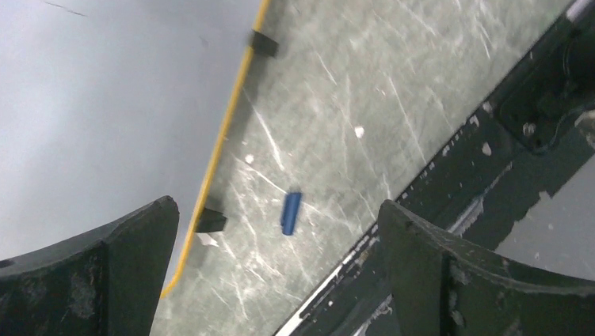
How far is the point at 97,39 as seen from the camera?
0.179m

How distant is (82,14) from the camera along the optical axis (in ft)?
0.557

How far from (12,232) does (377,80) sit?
29.2cm

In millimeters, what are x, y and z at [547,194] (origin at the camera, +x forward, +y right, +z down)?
(351, 255, 27)

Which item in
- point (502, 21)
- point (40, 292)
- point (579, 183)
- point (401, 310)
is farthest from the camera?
point (579, 183)

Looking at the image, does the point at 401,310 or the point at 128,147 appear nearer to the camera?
the point at 401,310

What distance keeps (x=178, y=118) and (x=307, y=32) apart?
0.146m

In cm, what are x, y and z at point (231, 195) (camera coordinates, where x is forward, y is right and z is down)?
(32.2, -6.2, 2.6)

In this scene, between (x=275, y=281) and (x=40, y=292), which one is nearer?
(x=40, y=292)

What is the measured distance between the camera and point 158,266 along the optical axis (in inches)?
4.88

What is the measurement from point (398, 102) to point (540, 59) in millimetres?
145

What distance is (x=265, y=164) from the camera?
0.322 m

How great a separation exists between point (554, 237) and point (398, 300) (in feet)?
1.096

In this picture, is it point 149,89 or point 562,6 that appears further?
point 562,6

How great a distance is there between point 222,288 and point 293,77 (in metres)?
0.215

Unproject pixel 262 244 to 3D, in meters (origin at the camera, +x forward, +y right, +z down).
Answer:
(0.332, -0.034, 0.074)

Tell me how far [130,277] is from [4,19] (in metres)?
0.133

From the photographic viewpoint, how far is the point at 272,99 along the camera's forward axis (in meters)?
0.314

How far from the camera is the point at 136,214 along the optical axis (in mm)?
113

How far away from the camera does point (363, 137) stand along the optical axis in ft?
1.075

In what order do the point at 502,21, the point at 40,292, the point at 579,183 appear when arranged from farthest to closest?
1. the point at 579,183
2. the point at 502,21
3. the point at 40,292

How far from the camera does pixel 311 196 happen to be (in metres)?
0.330

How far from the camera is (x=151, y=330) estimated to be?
33.3 cm
